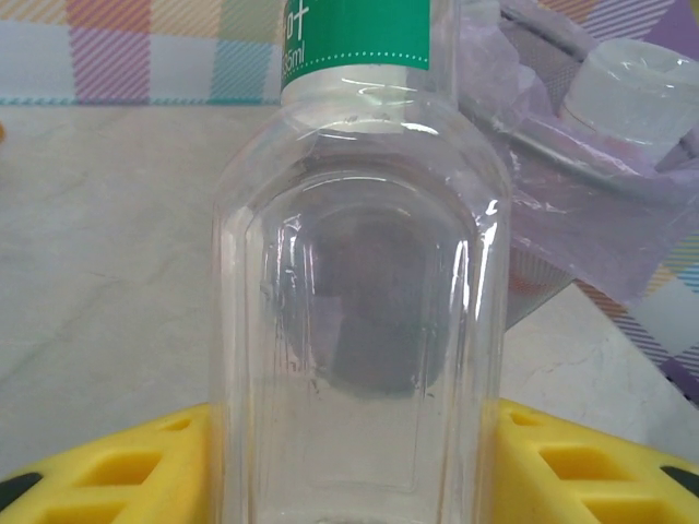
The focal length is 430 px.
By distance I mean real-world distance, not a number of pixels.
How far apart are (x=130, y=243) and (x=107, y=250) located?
0.021 metres

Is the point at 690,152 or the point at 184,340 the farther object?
the point at 184,340

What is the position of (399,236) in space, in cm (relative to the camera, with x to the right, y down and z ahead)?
(0.9, -0.5, 7.2)

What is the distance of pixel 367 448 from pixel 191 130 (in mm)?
566

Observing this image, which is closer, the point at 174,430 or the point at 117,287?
the point at 174,430

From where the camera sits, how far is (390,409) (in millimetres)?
71

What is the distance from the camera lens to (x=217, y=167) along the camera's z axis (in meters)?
0.527

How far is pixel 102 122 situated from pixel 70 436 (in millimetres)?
373

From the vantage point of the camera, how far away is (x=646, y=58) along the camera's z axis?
0.614ft

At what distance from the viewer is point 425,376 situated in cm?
7.1

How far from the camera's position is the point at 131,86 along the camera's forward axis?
0.561 m

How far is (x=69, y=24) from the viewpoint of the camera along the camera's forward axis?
474 mm

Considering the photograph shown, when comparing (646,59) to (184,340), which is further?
(184,340)

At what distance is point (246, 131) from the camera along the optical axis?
0.599m

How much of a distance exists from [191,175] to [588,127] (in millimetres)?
426

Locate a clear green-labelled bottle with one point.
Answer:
(360, 328)

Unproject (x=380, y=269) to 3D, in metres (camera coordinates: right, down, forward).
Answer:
(0.006, 0.001, 0.072)

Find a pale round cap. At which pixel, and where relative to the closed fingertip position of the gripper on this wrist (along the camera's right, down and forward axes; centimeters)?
[644, 87], offset (12.6, -10.9, 8.6)

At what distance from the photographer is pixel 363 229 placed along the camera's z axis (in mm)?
72
